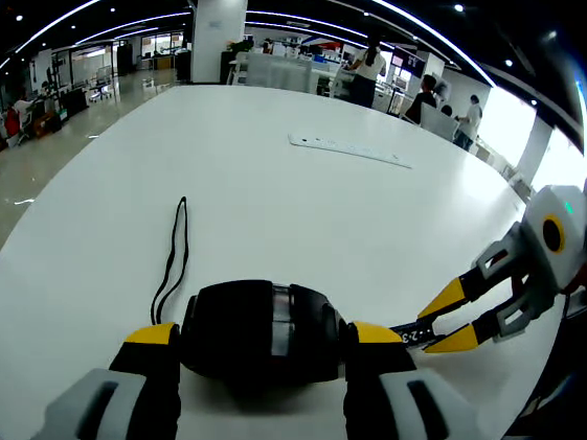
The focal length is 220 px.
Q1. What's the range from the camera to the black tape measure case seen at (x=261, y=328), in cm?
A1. That's 7.4 cm.

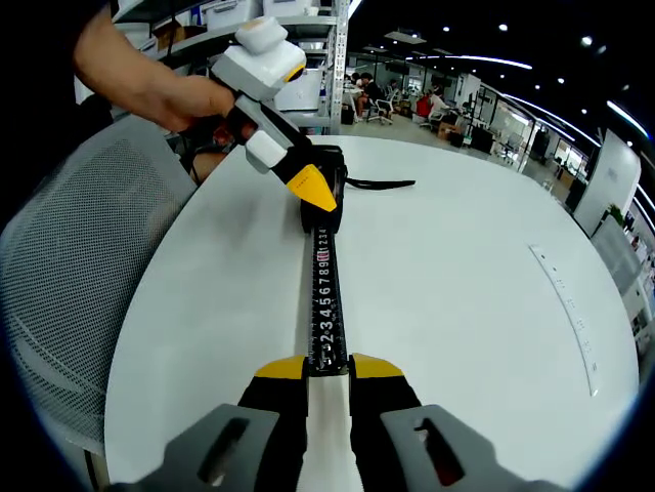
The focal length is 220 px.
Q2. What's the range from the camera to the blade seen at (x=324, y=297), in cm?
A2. That's 14.8 cm.

